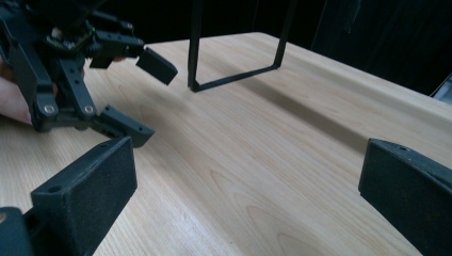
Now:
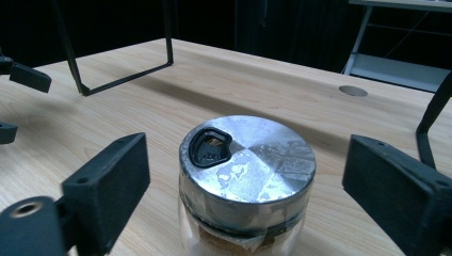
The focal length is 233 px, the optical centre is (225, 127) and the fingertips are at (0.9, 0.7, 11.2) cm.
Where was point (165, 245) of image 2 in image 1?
out of view
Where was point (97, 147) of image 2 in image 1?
[224, 171]
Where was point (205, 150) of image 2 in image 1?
out of view
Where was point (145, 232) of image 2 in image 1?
out of view
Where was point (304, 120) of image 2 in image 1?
out of view
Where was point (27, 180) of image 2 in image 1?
[153, 205]
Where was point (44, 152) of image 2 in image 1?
[164, 162]
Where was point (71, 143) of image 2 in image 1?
[193, 158]
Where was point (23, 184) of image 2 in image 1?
[151, 209]
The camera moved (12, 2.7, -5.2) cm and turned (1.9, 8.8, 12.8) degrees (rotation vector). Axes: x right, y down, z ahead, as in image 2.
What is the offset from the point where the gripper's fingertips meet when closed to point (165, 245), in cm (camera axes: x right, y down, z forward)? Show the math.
In image 1: out of view, so can't triangulate
Depth by eye ≈ 16.7 cm
Right of the camera = (x − centre x) × depth / focal length = (165 − 225) × 16.7 / 233 = -4.3 cm
Down from the camera = (y − centre y) × depth / focal length = (245 − 127) × 16.7 / 233 = 8.5 cm
Offset = (right, down, depth) − fingertips = (-4.3, 8.5, 16.7) − (0.9, 0.7, 11.2) = (-5.2, 7.8, 5.5) cm
Would the fingertips close on that exact spot? no
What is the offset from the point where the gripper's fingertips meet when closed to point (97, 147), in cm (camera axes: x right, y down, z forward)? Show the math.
In image 1: (224, 171)
Lens distortion: small
With the camera's turn undone = (224, 171) rotated by (-1.9, -8.8, -12.8) degrees = (199, 183)
Shift in x = 199 − 97 = 102 px
Pixels from centre = 199 − 225 = -26 px
Depth = (focal length × move right − pixels from centre × move ahead) / shift = (233 × 12 − (-26) × (-5.2)) / 102 = (2796 − 135.2) / 102 = 2660.8 / 102 = 26.1 cm
Right of the camera ≈ -14.5 cm
Down from the camera ≈ 2.2 cm
Offset = (right, down, depth) − fingertips = (-14.5, 2.2, 26.1) − (0.9, 0.7, 11.2) = (-15.4, 1.5, 14.9) cm
Would the fingertips close on that exact spot? no
